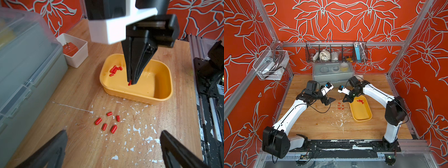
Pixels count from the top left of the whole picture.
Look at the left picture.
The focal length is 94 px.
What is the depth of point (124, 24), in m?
0.10
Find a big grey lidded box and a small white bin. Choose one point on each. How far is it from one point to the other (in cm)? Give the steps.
Big grey lidded box: at (12, 65), depth ≈ 22.3 cm
Small white bin: at (78, 58), depth ≈ 40.1 cm
Difference in the image plane ≈ 10.6 cm
Depth difference = 40.1 - 22.3 = 17.8 cm
Total distance = √(difference in the image plane² + depth difference²) = √(10.6² + 17.8²) = 20.7 cm
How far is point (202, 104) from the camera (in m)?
0.35
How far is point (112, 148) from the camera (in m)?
0.27
